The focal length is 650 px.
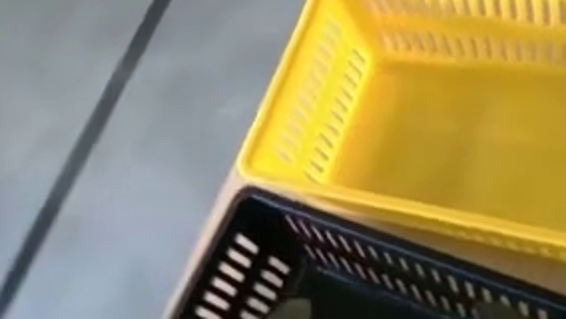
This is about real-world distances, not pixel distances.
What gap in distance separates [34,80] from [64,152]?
348 mm

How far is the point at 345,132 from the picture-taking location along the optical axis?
39.3 centimetres

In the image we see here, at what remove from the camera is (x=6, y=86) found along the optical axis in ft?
7.244

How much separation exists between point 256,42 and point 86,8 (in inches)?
28.11

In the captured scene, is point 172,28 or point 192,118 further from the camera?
point 172,28

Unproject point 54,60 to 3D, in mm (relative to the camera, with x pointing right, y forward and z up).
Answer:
(-717, 2162, 307)

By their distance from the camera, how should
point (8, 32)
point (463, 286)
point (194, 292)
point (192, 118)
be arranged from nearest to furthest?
point (463, 286)
point (194, 292)
point (192, 118)
point (8, 32)

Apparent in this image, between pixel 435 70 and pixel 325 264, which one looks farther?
pixel 435 70

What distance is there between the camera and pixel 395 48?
1.305 feet

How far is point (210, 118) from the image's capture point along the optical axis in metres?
1.759

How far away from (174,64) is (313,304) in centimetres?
168.2

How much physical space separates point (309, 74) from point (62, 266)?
152.7 cm

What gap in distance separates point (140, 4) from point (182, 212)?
78.4 cm

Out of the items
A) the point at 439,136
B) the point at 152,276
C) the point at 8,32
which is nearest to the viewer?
the point at 439,136

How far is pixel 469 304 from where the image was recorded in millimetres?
245

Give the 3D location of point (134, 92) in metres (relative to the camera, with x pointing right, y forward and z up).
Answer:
(-0.421, 1.935, 0.188)

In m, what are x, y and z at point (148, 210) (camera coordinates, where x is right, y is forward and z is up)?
(-0.342, 1.701, -0.134)

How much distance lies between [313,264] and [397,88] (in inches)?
5.41

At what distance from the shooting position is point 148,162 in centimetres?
178.1

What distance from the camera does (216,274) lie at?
0.275 metres

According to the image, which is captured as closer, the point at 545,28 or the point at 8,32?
the point at 545,28

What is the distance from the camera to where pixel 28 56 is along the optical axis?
223.4 cm

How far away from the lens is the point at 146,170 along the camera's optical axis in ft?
5.803
